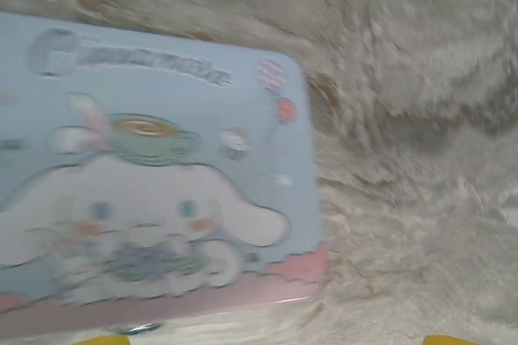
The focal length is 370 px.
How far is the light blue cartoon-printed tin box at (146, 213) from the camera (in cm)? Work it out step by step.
Actual size ≈ 12.7 cm
Edges: (146, 34), (146, 321)
Size in the image = 321 − 34 = 287 px
Distance = focal length × actual size ÷ size in the image = 370 × 12.7 ÷ 287 = 16.4 cm
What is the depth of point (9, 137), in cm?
13.9
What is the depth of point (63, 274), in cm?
13.9
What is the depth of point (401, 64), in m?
0.33
